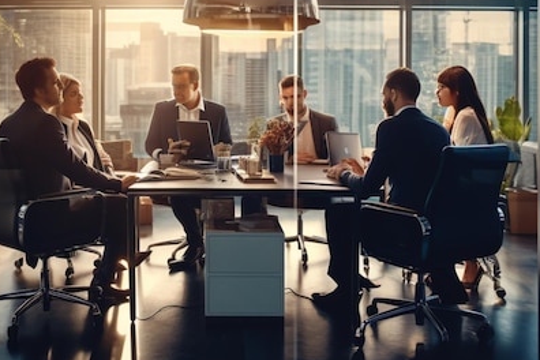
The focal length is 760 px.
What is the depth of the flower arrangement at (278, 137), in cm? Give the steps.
Endpoints: (285, 119), (270, 152)
Real size ~ 23.1 cm
Size in pixels = sqrt((285 - 270)**2 + (152 - 119)**2) = 36 px
Depth = focal length * real size / size in pixels = 760 * 23.1 / 36 = 487.7 cm
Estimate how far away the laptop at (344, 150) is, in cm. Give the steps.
Endpoints: (327, 148), (361, 148)
Real size ~ 22.0 cm
Size in pixels = 361 - 327 = 34 px
Depth = focal length * real size / size in pixels = 760 * 22.0 / 34 = 491.8 cm
